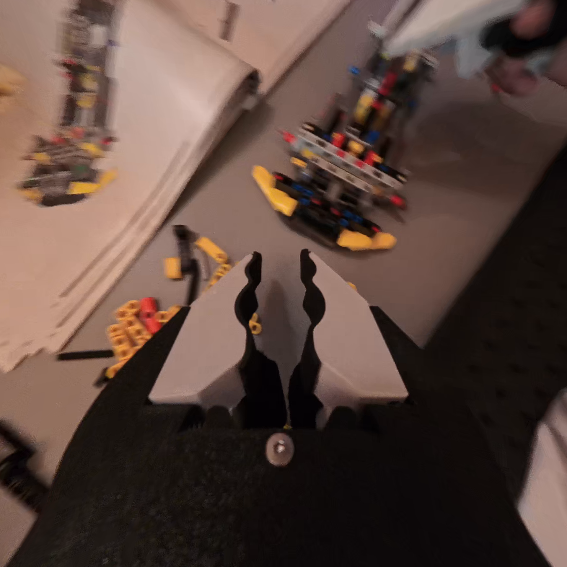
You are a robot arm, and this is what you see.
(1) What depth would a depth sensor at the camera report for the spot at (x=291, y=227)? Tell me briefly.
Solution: About 19.0 cm from the camera.
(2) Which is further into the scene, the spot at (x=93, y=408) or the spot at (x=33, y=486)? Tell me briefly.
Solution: The spot at (x=33, y=486) is the more distant one.
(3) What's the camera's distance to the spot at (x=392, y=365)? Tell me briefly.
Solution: Somewhere near 7.2 cm.
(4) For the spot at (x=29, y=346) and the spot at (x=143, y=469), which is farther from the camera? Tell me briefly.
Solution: The spot at (x=29, y=346) is farther.
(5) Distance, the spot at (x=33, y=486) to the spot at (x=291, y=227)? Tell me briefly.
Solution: Looks like 22.1 cm.
